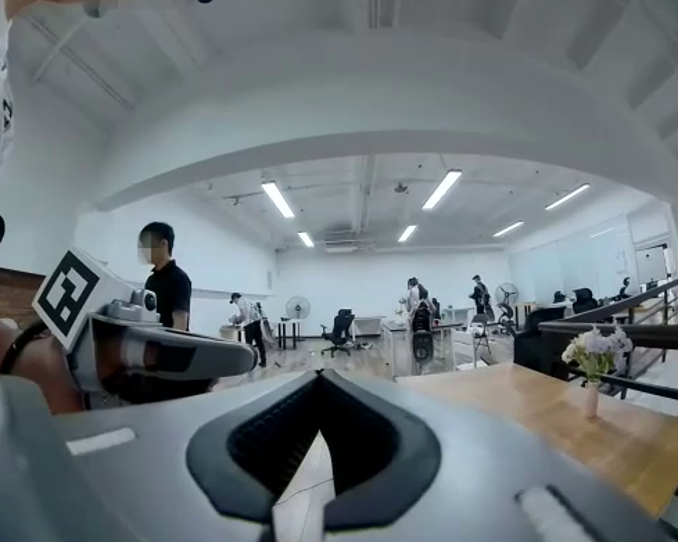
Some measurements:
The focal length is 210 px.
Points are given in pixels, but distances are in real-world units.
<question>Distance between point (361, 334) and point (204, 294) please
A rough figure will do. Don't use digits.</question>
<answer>Four hundred six centimetres.</answer>
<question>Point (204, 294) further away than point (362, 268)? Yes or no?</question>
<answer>No.</answer>
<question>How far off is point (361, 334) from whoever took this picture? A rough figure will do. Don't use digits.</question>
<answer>Five hundred sixty-seven centimetres.</answer>
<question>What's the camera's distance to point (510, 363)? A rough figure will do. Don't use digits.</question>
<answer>One hundred ten centimetres.</answer>
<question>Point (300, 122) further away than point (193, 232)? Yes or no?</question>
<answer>No.</answer>
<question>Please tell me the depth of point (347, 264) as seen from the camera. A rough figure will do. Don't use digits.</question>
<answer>Five hundred seventy-one centimetres.</answer>
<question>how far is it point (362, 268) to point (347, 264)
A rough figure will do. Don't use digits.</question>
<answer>Forty-three centimetres.</answer>
